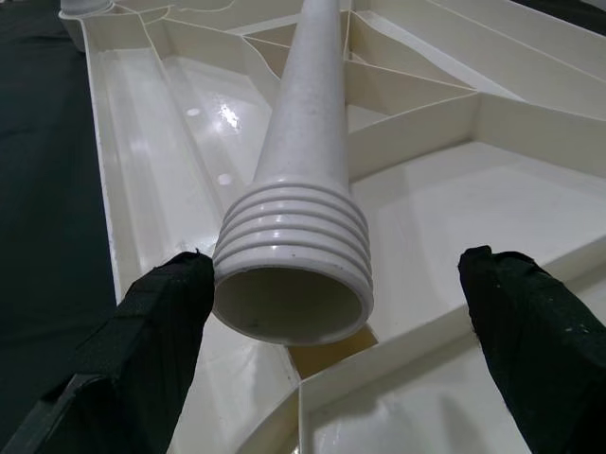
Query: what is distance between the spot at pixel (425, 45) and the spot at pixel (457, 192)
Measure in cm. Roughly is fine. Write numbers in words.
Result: Nineteen centimetres.
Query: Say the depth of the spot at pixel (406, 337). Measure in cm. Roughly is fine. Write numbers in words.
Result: Fourteen centimetres.
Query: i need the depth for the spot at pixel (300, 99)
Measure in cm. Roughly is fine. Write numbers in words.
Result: Fifteen centimetres.
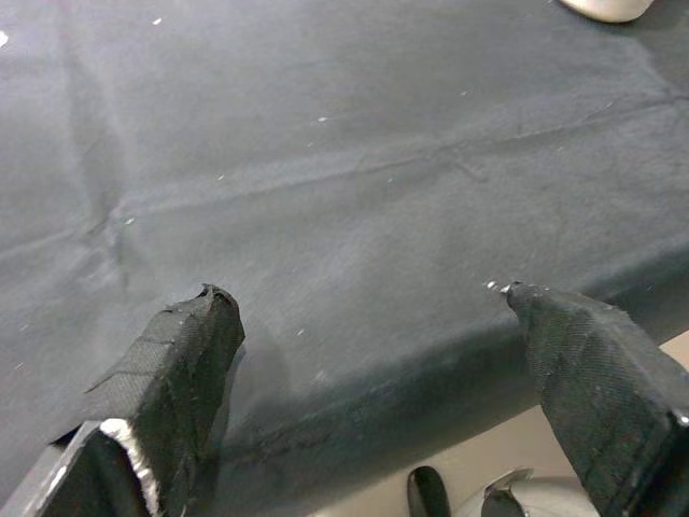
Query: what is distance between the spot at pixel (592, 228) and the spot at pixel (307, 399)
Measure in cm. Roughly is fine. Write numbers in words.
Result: Thirteen centimetres.
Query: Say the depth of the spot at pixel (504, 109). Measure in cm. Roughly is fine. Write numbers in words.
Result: Twenty-one centimetres.
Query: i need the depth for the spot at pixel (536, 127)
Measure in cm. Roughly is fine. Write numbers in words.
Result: Twenty centimetres.
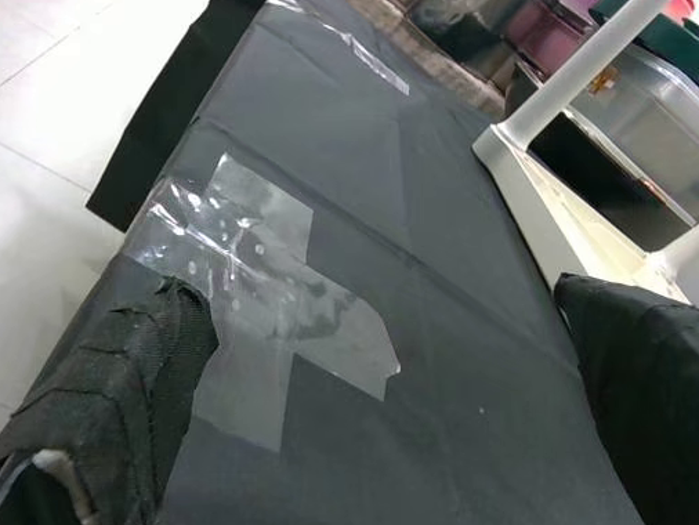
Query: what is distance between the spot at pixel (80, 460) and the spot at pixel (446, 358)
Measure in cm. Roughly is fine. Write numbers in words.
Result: Twenty-four centimetres.
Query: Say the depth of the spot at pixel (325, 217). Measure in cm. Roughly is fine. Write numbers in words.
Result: Thirty centimetres.
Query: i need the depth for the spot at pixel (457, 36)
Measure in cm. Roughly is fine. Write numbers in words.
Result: One hundred fifteen centimetres.
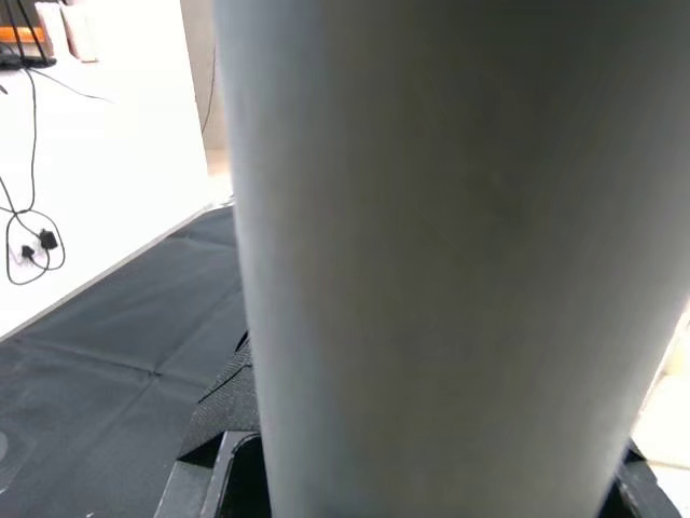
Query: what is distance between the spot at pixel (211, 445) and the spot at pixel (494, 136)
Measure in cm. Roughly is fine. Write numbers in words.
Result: Six centimetres.
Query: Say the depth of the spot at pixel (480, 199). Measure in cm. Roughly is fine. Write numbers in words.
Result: Four centimetres.
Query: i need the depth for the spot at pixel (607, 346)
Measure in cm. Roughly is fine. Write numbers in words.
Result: Five centimetres.
